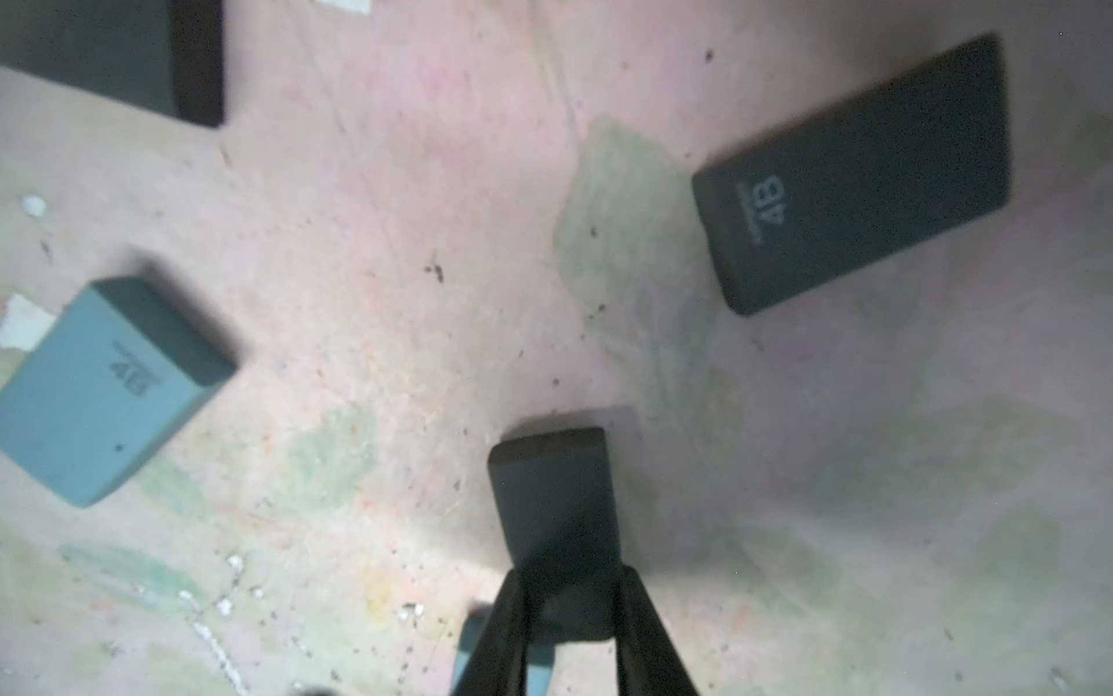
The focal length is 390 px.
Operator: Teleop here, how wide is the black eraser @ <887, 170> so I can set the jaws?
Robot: The black eraser @ <887, 170> has a width of 2.5 cm.
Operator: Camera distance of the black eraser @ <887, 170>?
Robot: The black eraser @ <887, 170> lies at roughly 6.3 cm from the camera.
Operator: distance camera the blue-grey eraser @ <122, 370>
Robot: In this image, the depth of the blue-grey eraser @ <122, 370> is roughly 7.4 cm.
